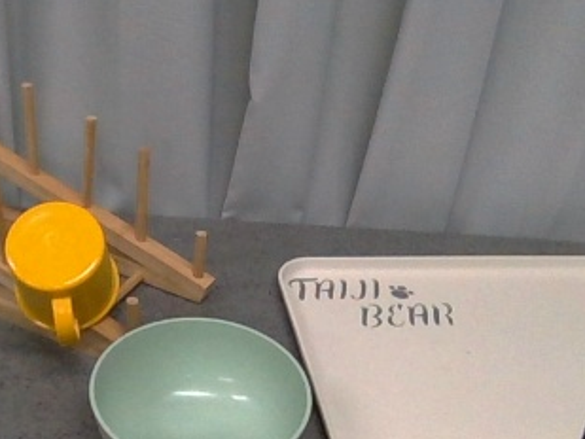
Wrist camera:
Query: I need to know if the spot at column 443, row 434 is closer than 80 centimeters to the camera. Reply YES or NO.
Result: YES
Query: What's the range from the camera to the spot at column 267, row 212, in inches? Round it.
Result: 30
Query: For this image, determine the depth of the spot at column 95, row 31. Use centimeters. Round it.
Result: 66
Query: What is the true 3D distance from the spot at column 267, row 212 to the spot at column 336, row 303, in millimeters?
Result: 148
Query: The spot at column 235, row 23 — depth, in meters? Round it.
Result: 0.68
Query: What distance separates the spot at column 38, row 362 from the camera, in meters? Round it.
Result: 0.53
